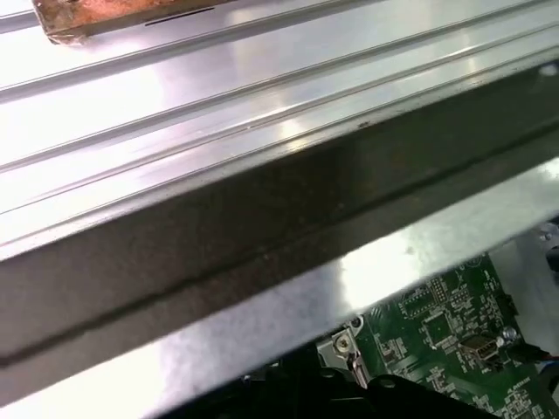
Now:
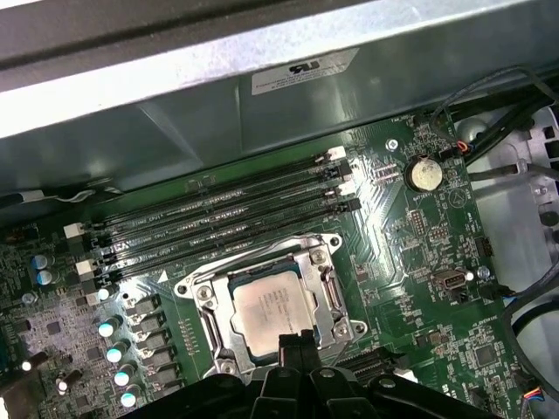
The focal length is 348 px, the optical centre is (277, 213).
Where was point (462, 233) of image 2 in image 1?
[482, 293]
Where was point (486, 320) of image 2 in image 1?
[520, 384]
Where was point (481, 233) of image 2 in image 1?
[500, 290]
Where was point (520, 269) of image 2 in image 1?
[538, 319]
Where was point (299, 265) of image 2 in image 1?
[323, 357]
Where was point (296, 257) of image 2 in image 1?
[319, 347]
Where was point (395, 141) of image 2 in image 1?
hidden
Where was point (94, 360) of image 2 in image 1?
out of view
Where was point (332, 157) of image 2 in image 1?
hidden
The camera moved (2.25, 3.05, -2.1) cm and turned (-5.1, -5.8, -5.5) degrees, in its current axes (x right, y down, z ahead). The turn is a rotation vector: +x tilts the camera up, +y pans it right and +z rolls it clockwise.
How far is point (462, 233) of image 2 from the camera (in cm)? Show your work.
In image 1: (482, 293)
Lens distortion: small
With the camera's turn undone = (482, 293) rotated by (5.1, 5.8, 5.5) degrees = (520, 287)
Shift in x = 520 - 462 = 58 px
Pixels from centre = 520 - 277 = 243 px
Depth = (focal length * move right - pixels from centre * move ahead) / shift = (348 * 2.25 - 243 * (-2.1)) / 58 = (783 - (-510.3)) / 58 = 1293.3 / 58 = 22.3 cm
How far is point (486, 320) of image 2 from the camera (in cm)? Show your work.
In image 1: (520, 384)
Lens distortion: small
With the camera's turn undone = (520, 384) rotated by (5.1, 5.8, 5.5) degrees = (547, 383)
Shift in y = 383 - 320 = 63 px
Pixels from centre = 383 - 213 = 170 px
Depth = (focal length * move down - pixels from centre * move ahead) / shift = (348 * 3.05 - 170 * (-2.1)) / 63 = (1061.4 - (-357)) / 63 = 1418.4 / 63 = 22.5 cm
